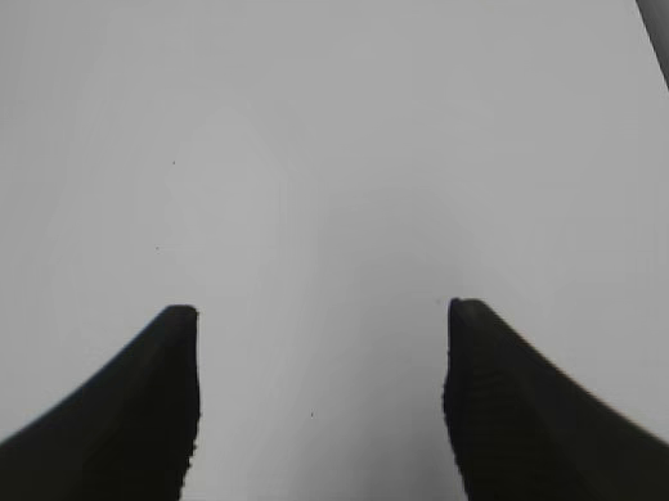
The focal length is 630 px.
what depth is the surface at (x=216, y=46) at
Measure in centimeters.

Estimated at 50.1 centimeters.

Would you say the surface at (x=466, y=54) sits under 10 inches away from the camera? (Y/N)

N

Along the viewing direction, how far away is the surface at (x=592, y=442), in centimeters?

Its depth is about 7.6 centimeters.

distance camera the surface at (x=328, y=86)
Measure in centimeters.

Roughly 48.4 centimeters.

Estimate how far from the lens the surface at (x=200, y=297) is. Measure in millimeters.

393 millimeters from the camera.

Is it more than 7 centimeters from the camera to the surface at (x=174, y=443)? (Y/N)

Y

